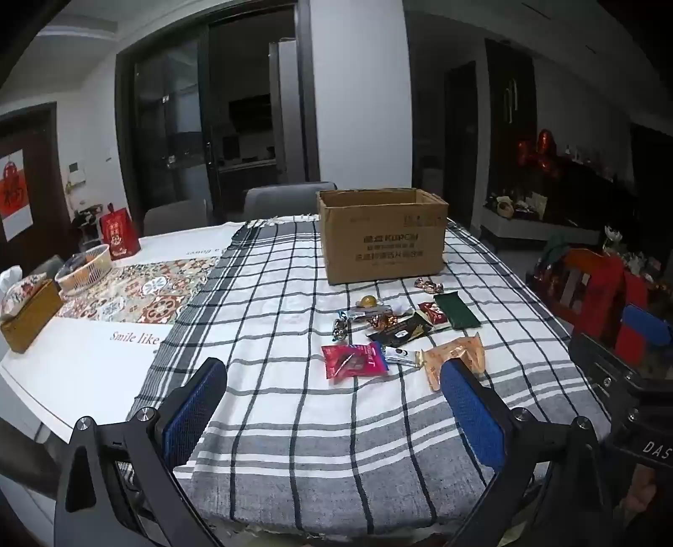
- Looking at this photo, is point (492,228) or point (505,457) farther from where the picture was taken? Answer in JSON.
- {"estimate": "point (492,228)"}
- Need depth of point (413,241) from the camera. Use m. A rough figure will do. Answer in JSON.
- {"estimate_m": 0.5}
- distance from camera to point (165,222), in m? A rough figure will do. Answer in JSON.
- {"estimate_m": 0.9}
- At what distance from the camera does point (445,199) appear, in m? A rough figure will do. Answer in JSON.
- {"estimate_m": 3.4}
